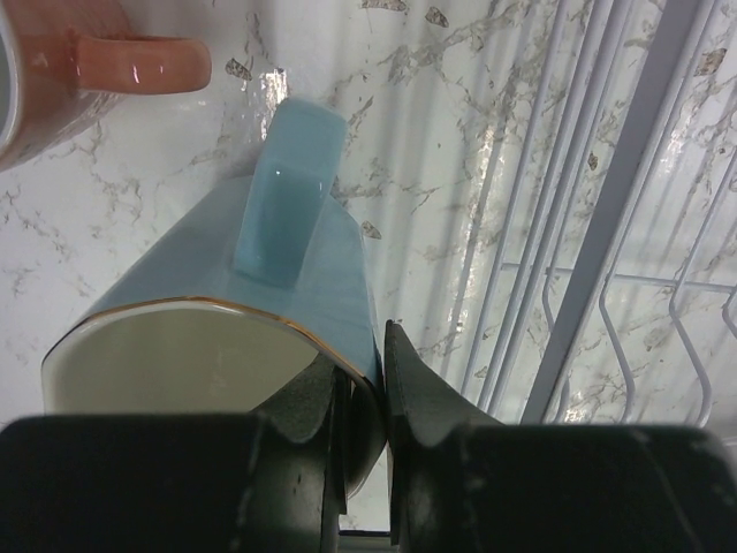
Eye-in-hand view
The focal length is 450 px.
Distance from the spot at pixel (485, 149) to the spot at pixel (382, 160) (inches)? About 1.7 in apart.
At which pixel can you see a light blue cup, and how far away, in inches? (174, 278), 4.2 in
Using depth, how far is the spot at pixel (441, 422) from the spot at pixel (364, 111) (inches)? 5.7 in
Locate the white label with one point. No white label in view, so I can't say.
